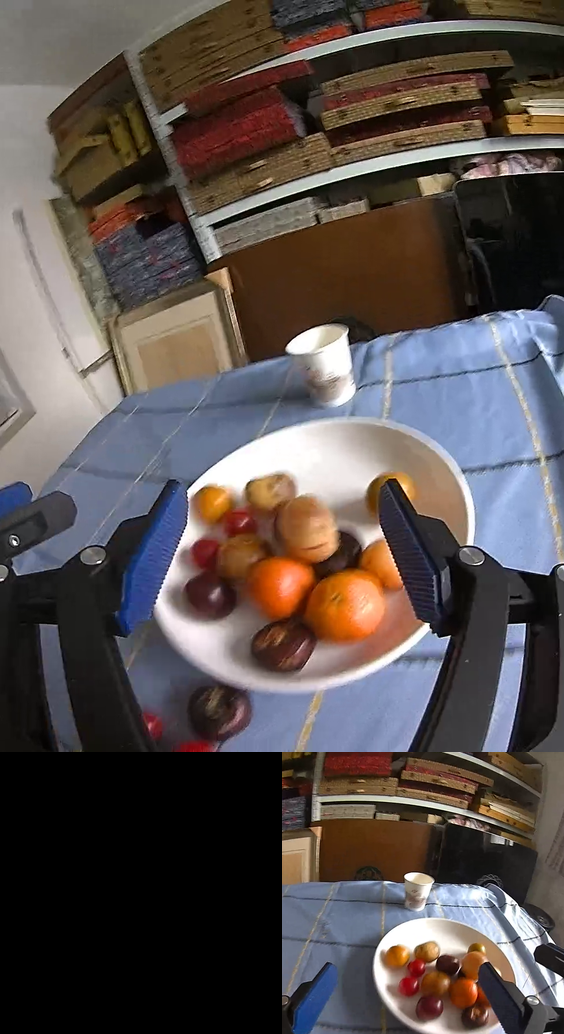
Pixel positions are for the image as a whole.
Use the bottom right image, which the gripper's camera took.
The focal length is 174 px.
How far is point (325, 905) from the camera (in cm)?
42.1
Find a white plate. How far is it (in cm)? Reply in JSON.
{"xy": [438, 928], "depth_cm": 37.3}
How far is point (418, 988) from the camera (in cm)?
24.3
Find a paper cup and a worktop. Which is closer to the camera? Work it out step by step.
Paper cup: at (418, 895), depth ≈ 42.8 cm
Worktop: at (297, 933), depth ≈ 32.1 cm
Depths: 32.1 < 42.8
Closer to the camera: worktop
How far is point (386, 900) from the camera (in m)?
0.48
